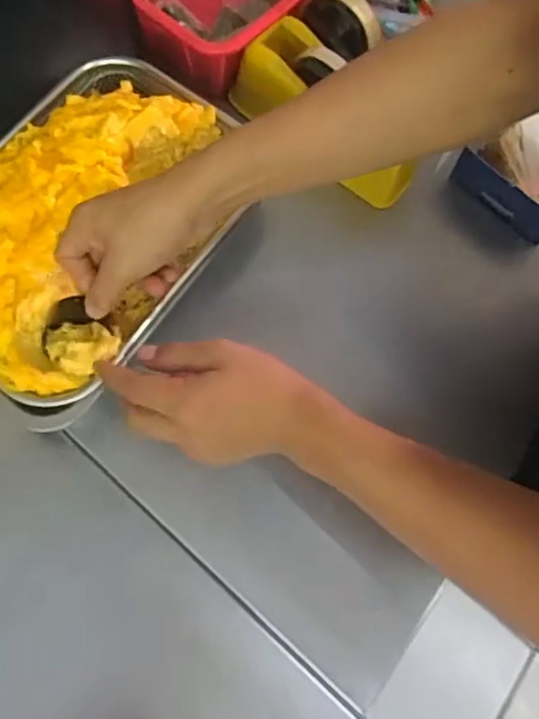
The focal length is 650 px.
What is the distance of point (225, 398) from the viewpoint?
452mm

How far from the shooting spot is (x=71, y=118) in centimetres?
51.8

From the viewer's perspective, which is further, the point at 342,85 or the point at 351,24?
the point at 351,24

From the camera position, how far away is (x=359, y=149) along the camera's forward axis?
410mm

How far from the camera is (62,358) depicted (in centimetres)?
50.5

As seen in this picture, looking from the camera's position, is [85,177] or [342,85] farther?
[85,177]

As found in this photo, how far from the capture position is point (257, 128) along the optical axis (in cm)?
40.0

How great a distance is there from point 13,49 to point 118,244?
15.86 inches

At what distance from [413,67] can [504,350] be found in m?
0.39

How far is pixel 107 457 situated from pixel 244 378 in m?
0.18

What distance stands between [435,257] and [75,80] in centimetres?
40.4

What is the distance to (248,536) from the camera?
1.864ft

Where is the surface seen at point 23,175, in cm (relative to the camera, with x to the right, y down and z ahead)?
(-19.9, -15.0, 49.6)

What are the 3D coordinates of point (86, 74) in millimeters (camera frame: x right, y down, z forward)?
(-172, -268, 560)

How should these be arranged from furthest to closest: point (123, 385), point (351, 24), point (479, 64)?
point (351, 24)
point (123, 385)
point (479, 64)

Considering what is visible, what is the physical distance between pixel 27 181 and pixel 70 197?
4.2cm

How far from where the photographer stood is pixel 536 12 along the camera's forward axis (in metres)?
0.35

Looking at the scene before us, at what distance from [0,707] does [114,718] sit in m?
0.09

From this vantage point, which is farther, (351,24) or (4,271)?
(351,24)

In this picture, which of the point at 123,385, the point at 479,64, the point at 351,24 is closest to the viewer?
the point at 479,64

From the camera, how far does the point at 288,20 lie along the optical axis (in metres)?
0.56

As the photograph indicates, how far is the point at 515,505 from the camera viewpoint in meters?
0.44

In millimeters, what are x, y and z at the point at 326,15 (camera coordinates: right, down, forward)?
(58, -345, 597)
